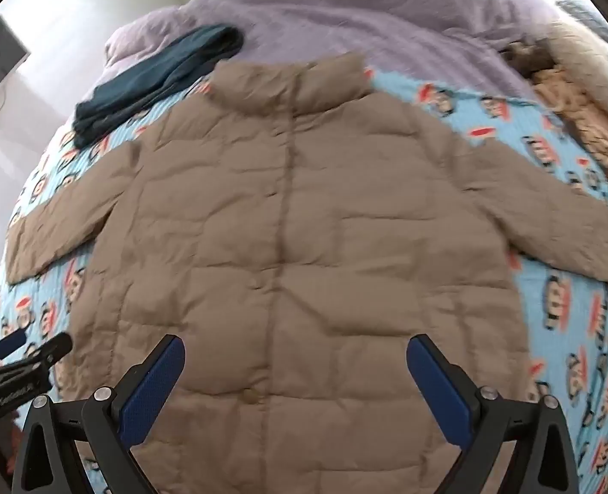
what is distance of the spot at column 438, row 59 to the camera 0.396 meters
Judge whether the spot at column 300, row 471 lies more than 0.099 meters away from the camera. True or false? True
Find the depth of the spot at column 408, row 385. 0.188 meters
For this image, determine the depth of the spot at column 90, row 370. 0.196 meters
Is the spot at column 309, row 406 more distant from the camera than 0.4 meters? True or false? False
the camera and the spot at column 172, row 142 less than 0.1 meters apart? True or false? False
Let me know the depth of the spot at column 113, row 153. 0.305 meters
